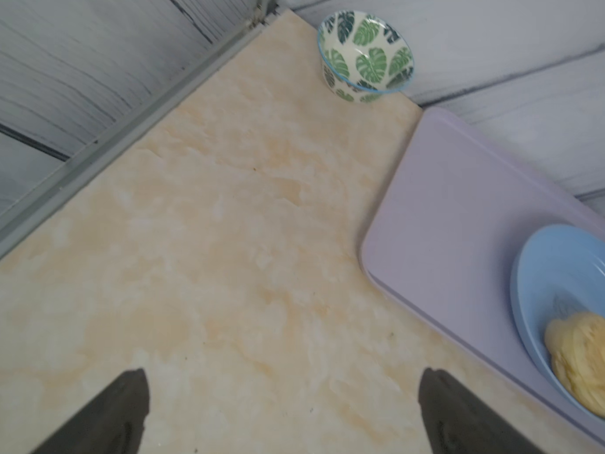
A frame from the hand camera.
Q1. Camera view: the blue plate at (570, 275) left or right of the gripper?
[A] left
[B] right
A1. B

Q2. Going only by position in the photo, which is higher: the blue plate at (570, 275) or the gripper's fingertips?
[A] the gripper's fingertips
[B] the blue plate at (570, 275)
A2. B

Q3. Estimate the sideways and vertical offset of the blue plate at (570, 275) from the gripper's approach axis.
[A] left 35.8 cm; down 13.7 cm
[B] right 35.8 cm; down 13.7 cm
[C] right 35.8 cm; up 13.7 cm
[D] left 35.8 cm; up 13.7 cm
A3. B

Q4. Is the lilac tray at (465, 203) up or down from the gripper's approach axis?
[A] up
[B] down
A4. B

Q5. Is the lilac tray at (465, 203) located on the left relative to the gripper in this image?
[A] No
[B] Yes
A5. A

